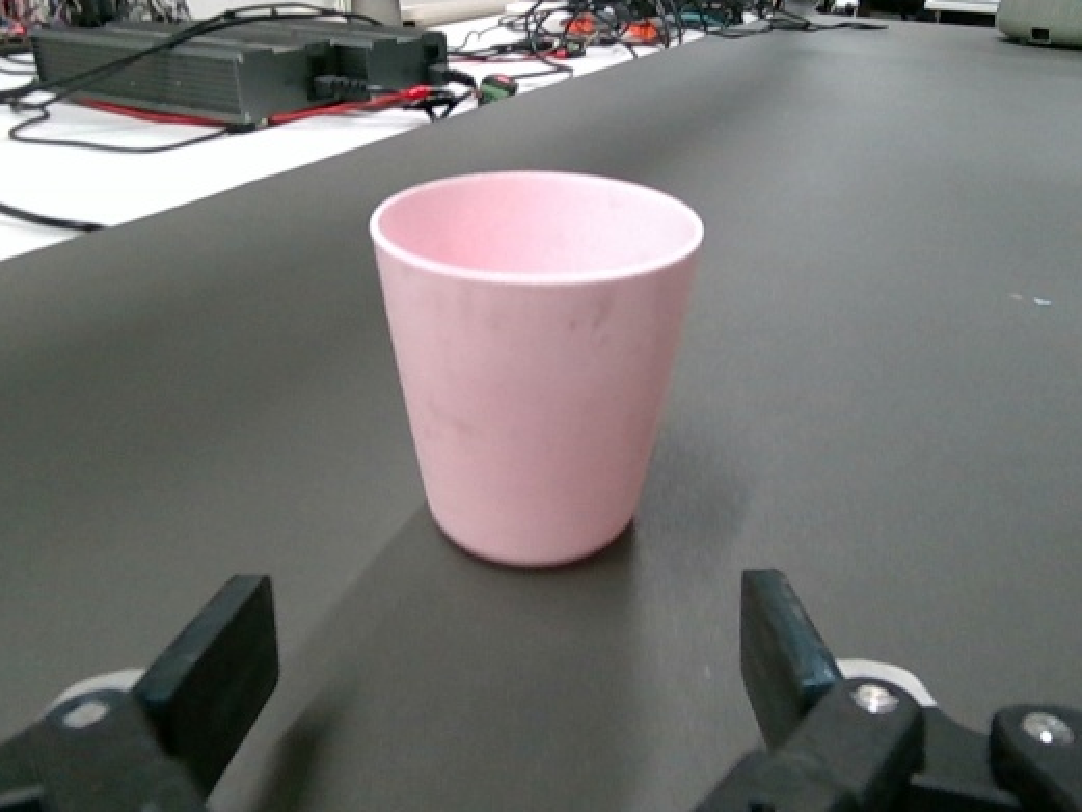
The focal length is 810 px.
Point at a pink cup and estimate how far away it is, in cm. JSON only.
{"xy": [536, 287], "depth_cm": 15.4}
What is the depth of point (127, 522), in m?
0.208
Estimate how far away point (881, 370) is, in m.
0.296
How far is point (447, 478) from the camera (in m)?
0.192
